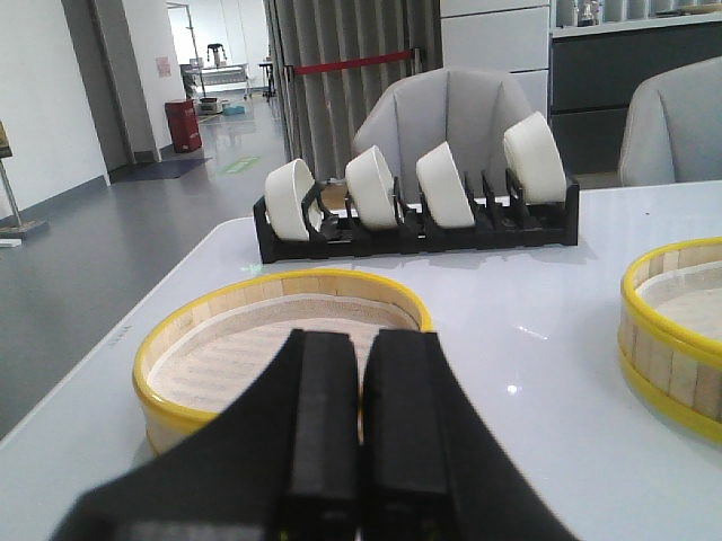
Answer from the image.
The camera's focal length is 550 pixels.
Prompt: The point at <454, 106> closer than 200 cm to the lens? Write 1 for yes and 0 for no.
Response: 1

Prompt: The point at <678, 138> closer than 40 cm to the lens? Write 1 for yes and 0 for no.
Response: 0

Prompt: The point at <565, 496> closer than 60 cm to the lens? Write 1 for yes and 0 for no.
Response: 1

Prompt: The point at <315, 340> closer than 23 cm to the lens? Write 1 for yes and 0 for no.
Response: 1

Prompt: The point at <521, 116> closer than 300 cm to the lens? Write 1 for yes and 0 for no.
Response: 1

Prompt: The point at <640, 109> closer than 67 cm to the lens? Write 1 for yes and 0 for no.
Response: 0

